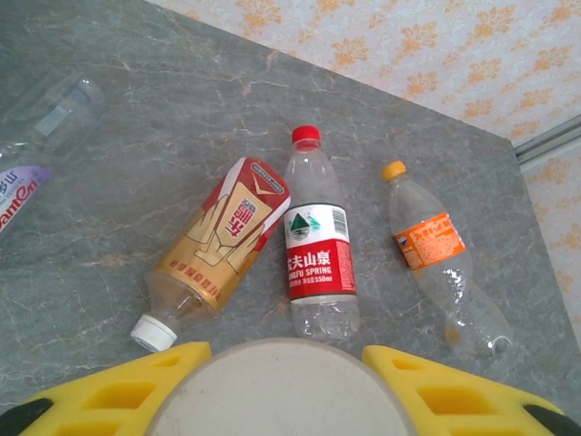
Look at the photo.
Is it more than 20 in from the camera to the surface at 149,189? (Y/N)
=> N.
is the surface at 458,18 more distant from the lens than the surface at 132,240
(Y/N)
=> Y.
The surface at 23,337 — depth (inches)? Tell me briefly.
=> Around 10 in.
